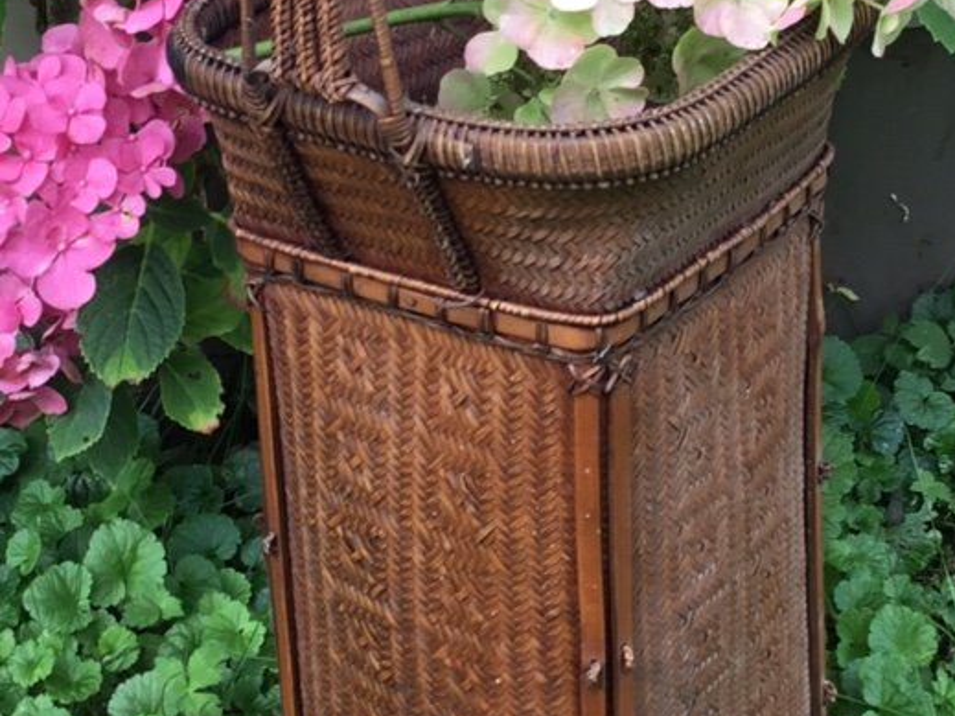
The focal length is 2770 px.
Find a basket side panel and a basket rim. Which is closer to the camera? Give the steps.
Basket side panel: pixel (718, 634), depth ≈ 84.1 cm
Basket rim: pixel (481, 131), depth ≈ 71.0 cm
Compare the depths: 71.0 < 84.1
Closer to the camera: basket rim
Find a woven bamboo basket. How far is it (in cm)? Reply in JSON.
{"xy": [529, 345], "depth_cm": 74.7}
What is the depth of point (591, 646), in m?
0.774
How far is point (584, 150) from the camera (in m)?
0.704
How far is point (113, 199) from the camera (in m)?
0.972
